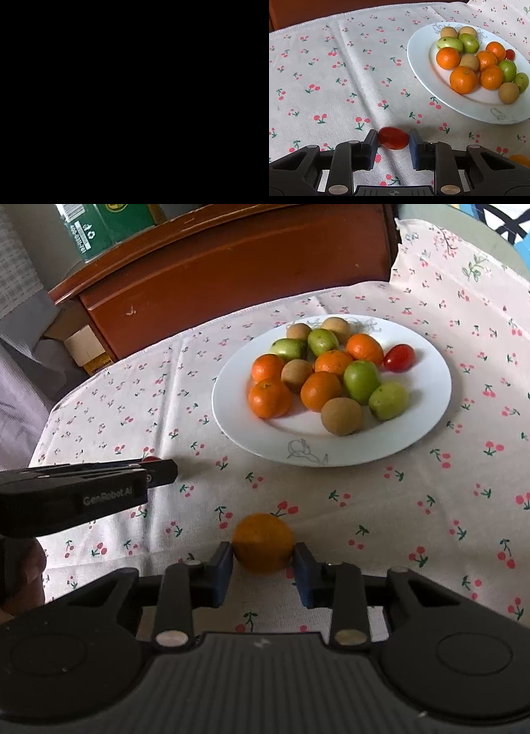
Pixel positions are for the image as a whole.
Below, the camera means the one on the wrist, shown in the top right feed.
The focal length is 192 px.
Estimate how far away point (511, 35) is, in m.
0.337
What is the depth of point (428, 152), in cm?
10.6
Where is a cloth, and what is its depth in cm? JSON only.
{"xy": [305, 77], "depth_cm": 22.1}
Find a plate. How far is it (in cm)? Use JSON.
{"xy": [420, 67], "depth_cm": 22.8}
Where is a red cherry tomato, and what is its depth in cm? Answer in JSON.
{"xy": [394, 138], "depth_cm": 16.2}
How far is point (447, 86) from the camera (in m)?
0.217
